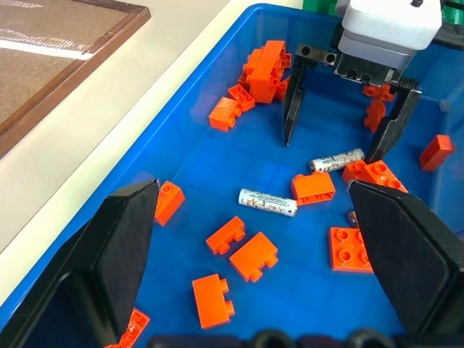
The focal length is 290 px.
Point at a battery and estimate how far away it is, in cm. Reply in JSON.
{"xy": [250, 199], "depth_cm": 22.1}
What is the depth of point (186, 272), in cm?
20.5
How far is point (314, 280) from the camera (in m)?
0.196
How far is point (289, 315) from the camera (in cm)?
18.6
